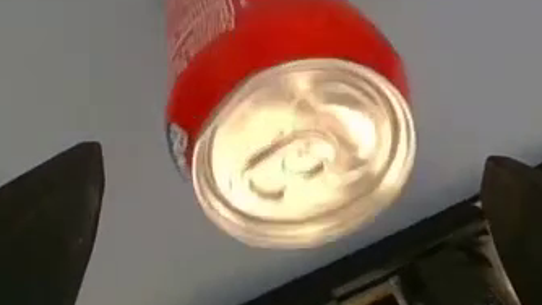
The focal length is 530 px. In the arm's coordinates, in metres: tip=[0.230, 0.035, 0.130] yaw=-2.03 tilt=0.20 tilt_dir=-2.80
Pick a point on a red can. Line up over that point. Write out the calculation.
Red can: pixel (278, 145)
Spot straight below the gripper: (290, 151)
Gap right in the picture ~ -0.002 m
Gap up in the picture ~ 0.002 m
Picture right, in the arm's axes = (cos(yaw), sin(yaw)) = (cos(-2.03), sin(-2.03)) = (-0.443, -0.896)
Picture up, in the arm's axes = (-sin(yaw), cos(yaw)) = (0.896, -0.443)
Move = gap right * picture right + gap up * picture up = -0.002 * (-0.443, -0.896) + 0.002 * (0.896, -0.443) = (0.003, 0.001) m
Target = tip + move = (0.230, 0.035) + (0.003, 0.001) = (0.233, 0.036) m
Length of the move = sqrt(0.003**2 + 0.001**2) = 0.003 m
Already lined up (within 0.02 m)? 0.003 < 0.02, so yes
